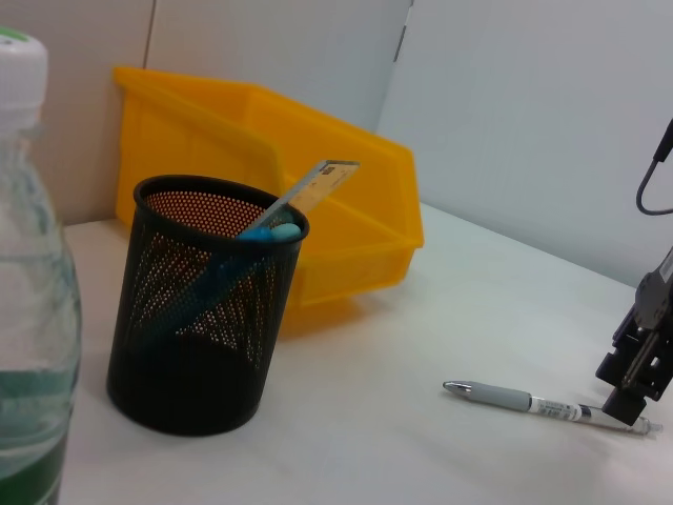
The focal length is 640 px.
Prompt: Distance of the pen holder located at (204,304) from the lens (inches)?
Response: Around 11 in.

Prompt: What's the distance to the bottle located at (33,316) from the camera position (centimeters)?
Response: Around 15 cm.

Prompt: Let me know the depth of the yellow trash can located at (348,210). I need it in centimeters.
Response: Around 50 cm.

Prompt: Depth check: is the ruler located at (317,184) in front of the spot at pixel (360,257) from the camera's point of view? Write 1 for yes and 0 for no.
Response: 1

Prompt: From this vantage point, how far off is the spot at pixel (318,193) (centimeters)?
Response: Around 29 cm.

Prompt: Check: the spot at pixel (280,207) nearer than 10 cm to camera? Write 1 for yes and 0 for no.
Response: 0

